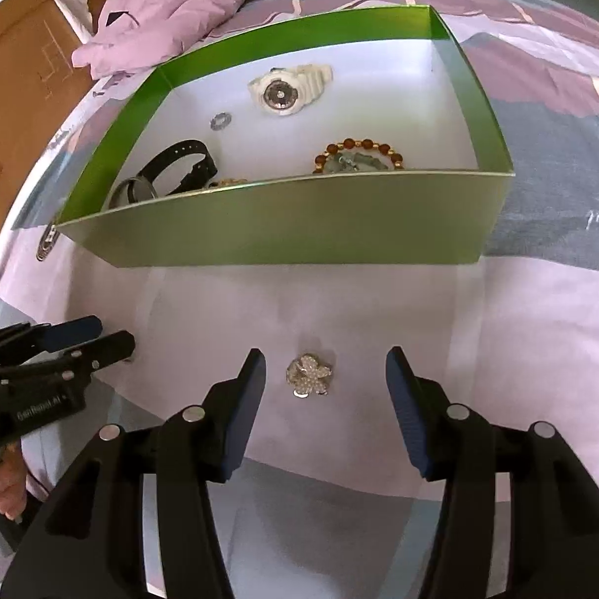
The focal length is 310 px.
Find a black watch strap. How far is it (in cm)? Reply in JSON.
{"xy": [178, 166], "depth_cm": 24.0}
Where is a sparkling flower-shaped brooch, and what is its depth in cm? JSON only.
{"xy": [308, 375], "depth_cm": 14.7}
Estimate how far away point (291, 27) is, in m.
0.19
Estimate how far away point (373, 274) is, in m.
0.16
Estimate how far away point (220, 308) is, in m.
0.17
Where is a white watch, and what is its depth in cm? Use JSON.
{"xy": [288, 86], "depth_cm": 20.7}
